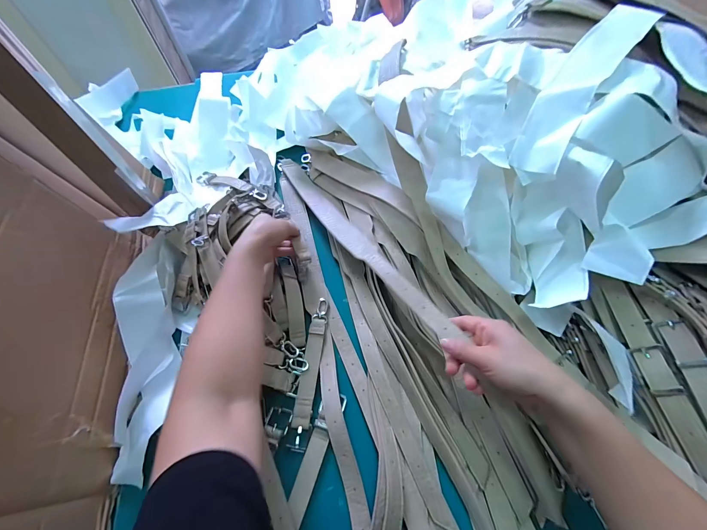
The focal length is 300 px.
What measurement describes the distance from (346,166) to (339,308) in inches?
11.61

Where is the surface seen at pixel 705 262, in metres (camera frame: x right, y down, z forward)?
(0.378, -0.003, 0.321)

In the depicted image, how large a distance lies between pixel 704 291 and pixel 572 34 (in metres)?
0.379

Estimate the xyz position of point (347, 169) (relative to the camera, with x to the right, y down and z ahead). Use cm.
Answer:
(-1.2, -19.3, 60.4)

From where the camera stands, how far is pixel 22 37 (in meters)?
1.351

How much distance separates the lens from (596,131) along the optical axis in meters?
0.343

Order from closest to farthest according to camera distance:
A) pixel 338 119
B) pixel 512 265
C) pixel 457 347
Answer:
pixel 457 347 → pixel 512 265 → pixel 338 119

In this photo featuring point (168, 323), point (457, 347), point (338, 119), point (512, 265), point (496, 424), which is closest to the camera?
point (457, 347)

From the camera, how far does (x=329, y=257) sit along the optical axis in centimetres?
54.0

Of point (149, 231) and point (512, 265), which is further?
point (149, 231)

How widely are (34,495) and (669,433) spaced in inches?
27.59

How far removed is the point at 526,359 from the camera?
287 millimetres

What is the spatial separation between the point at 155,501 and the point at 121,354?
338mm

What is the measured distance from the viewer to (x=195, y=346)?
294 millimetres

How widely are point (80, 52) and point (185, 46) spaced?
0.636 metres

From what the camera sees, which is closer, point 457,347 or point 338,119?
point 457,347

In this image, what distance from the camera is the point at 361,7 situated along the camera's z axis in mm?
2141

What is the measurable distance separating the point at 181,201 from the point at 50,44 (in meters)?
1.789

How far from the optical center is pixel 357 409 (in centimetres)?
41.4

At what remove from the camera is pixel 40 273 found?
1.248ft

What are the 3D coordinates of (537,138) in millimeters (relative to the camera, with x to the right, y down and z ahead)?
(233, -161, 379)

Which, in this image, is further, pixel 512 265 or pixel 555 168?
pixel 512 265

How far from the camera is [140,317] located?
0.437m
